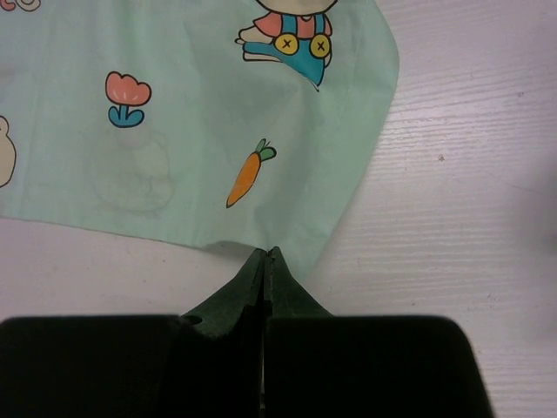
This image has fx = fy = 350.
Relative to the camera, the point at (496, 396) sits at a depth of 0.195 meters.
Relative to the camera, the point at (230, 168) sits at a depth of 0.230 meters.
Relative to the camera, the point at (222, 203) sits at a depth of 0.230 meters.
Relative to the camera, the point at (501, 209) sits at a depth of 0.197 meters.
Relative to the camera, the point at (98, 131) sits at a depth of 0.252 meters.
Relative to the camera, the point at (179, 229) sits at a depth of 0.237 meters.
